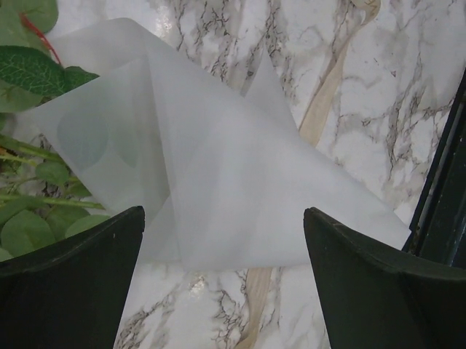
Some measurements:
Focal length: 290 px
1. From the camera's view, is it false that the leaf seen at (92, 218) is to the left of the gripper?
(1) no (2) yes
(1) no
2. Starting from the middle of the photo, should the arm slide right or left to avoid the leaf?
(1) right (2) left
(1) right
